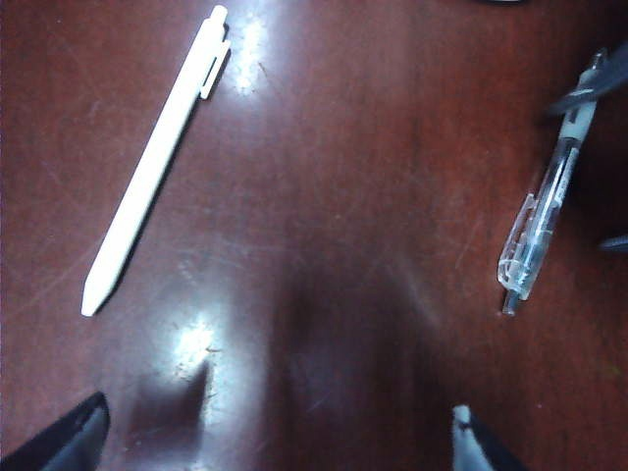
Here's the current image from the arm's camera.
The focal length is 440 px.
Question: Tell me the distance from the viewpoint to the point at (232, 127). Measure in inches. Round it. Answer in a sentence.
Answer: The camera is separated from the point at (232, 127) by 8 in.

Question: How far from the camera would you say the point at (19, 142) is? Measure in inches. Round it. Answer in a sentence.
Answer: The z-distance from the camera to the point at (19, 142) is 7 in.

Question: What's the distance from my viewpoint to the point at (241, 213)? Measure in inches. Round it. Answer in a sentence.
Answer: Measured from the camera, the point at (241, 213) is 8 in away.

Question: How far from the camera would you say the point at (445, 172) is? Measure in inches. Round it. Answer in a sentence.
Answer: The distance from the camera to the point at (445, 172) is 8 in.

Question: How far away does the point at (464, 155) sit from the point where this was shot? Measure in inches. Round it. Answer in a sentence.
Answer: The picture puts the point at (464, 155) at a depth of 8 in.

